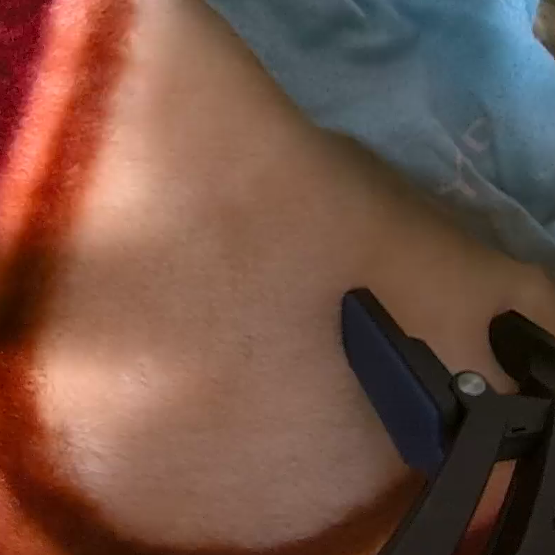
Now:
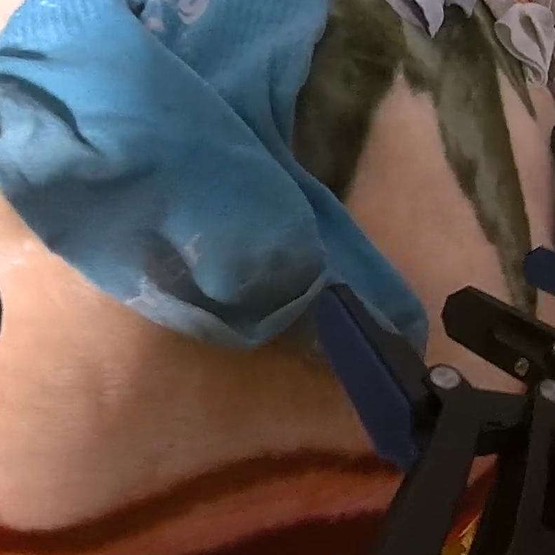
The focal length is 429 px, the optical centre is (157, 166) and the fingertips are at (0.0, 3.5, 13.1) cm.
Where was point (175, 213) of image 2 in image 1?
[452, 92]
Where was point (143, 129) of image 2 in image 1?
out of view
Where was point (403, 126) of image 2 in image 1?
out of view
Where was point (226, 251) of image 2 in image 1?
[520, 133]
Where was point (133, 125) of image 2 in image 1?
out of view
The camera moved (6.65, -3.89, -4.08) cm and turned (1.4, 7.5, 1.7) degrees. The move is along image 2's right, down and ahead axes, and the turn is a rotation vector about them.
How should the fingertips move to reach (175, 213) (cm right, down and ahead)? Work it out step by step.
In image 1: (452, 92)
Lens distortion: too large to triangulate
Depth by eye ≈ 15.7 cm
Right of the camera = (x − centre x) × depth ÷ focal length = (175 − 157) × 15.7 ÷ 429 = 0.7 cm
Down from the camera = (y − centre y) × depth ÷ focal length = (213 − 166) × 15.7 ÷ 429 = 1.7 cm
Offset = (right, down, depth) − fingertips = (0.7, 1.7, 15.7) − (0.0, 3.5, 13.1) = (0.7, -1.8, 2.6) cm
Between the fingers? no
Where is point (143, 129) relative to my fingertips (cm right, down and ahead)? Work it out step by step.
In image 1: out of view, so can't triangulate
Depth by eye ≈ 16.7 cm
Right of the camera = (x − centre x) × depth ÷ focal length = (143 − 157) × 16.7 ÷ 429 = -0.5 cm
Down from the camera = (y − centre y) × depth ÷ focal length = (129 − 166) × 16.7 ÷ 429 = -1.4 cm
Offset = (right, down, depth) − fingertips = (-0.5, -1.4, 16.7) − (0.0, 3.5, 13.1) = (-0.5, -4.9, 3.6) cm
Between the fingers? no
